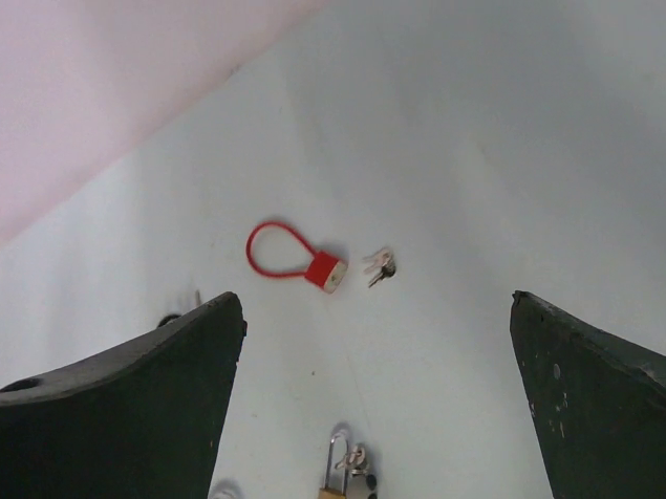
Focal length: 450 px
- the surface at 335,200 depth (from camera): 481 mm
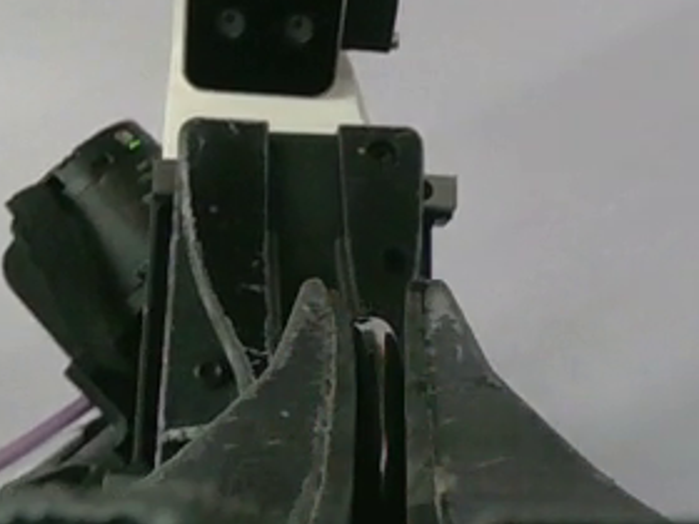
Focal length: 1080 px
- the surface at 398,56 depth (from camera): 765 mm
